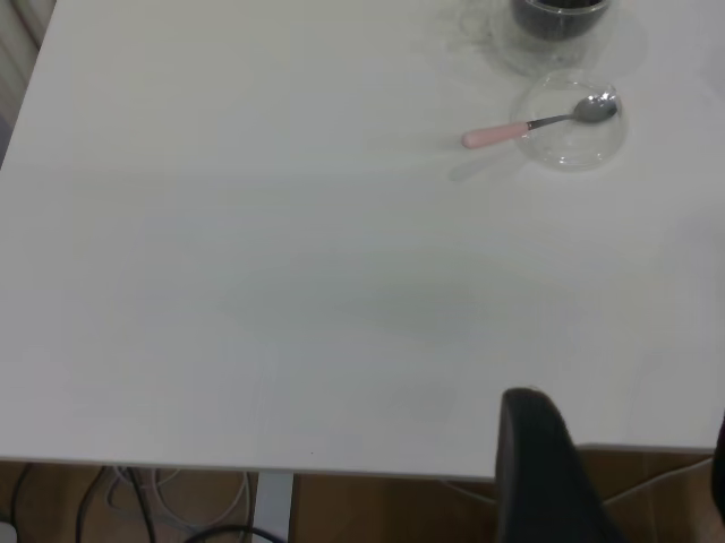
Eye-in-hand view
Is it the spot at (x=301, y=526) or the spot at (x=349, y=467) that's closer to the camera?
The spot at (x=349, y=467)

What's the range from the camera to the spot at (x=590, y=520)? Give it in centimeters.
8 cm

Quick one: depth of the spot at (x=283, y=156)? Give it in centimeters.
55 cm

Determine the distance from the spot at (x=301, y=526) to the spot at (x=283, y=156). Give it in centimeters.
86 cm

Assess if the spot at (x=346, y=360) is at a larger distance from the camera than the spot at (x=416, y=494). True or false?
False

